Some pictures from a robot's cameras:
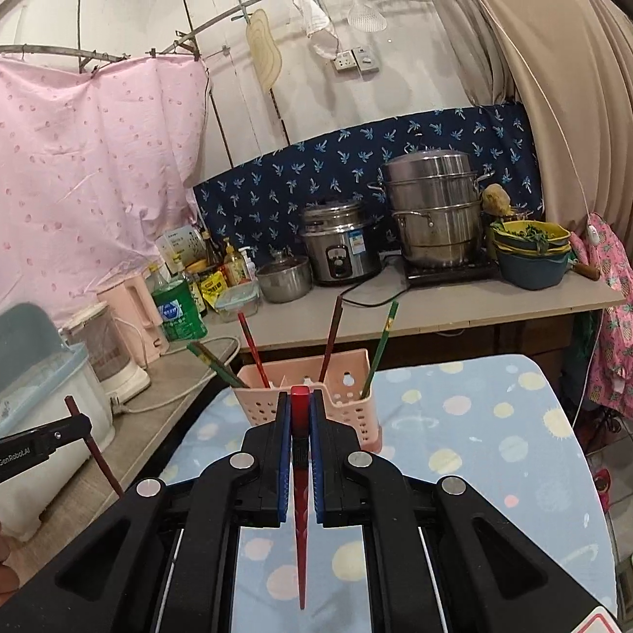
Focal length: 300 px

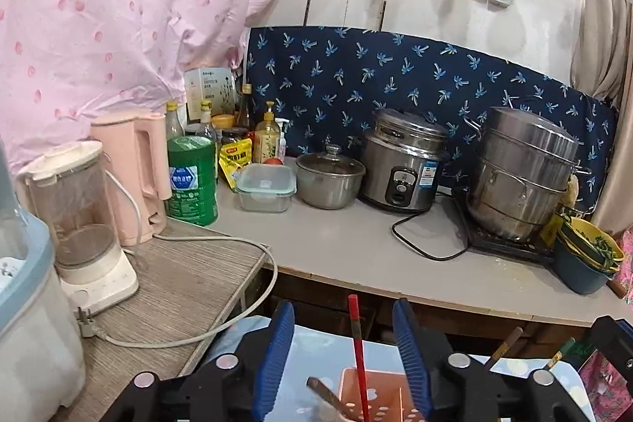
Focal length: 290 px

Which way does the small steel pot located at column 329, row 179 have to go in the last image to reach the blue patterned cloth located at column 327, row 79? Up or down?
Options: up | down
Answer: up
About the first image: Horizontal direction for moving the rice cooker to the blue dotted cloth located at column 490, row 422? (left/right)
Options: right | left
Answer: right
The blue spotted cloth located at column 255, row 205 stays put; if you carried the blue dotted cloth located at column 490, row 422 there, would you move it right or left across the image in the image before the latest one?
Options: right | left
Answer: left
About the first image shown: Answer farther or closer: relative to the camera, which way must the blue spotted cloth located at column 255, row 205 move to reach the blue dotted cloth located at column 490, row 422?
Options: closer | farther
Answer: closer
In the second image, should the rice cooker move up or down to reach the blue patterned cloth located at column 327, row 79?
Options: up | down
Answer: up
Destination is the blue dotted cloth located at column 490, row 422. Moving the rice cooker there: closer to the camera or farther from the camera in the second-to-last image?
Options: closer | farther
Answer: closer
